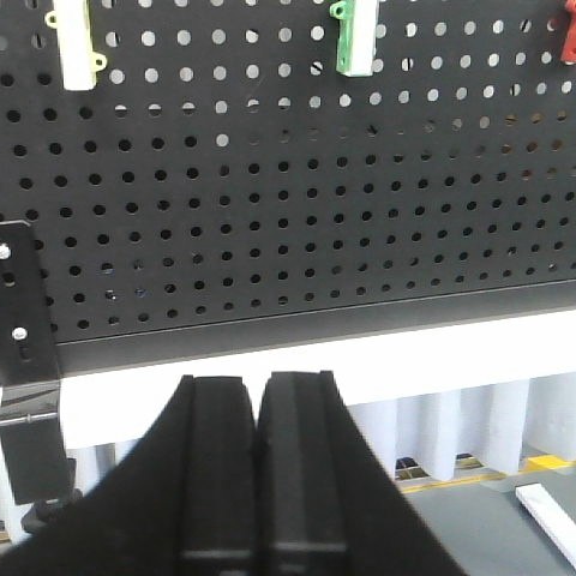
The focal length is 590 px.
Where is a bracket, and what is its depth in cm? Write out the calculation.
Pixel: (3, 252)
Opposite edges: (0, 224), (45, 500)
Size in pixels = √((45 - 0)² + (500 - 224)²) = 280 px
True size ≈ 14.7 cm
Distance from the camera = focal length × true size / size in pixels = 590 × 14.7 / 280 = 31.0 cm
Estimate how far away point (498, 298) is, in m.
0.370
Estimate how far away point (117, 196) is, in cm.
29.4
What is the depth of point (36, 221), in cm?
29.1
